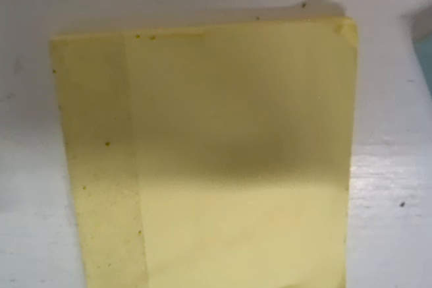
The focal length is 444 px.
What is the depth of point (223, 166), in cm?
12.5
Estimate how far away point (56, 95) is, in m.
0.115
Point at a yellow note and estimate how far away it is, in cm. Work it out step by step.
Position in the image: (209, 162)
Edge pixels: (69, 180), (351, 144)
Size in pixels = √((351 - 69)² + (180 - 144)²) = 284 px
Actual size ≈ 7.7 cm
Distance = focal length · actual size / size in pixels = 444 · 7.7 / 284 = 12.0 cm
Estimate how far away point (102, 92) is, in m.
0.113
